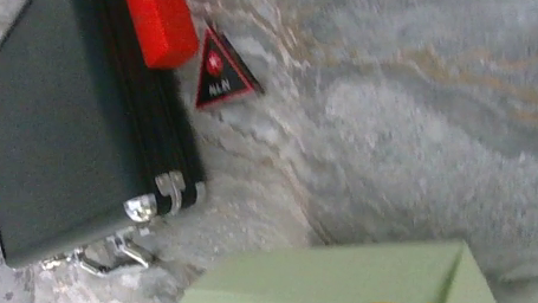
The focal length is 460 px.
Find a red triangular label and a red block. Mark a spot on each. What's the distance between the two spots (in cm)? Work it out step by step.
Red triangular label: pixel (226, 78), depth ≈ 30.6 cm
Red block: pixel (160, 13), depth ≈ 31.4 cm
Difference across the image ≈ 6.5 cm
Depth difference = 31.4 − 30.6 = 0.8 cm
Straight-line distance = √(difference across the image² + depth difference²) = √(6.5² + 0.8²) = 6.5 cm
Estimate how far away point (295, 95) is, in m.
0.279
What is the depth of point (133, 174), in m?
0.301
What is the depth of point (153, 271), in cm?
41.4
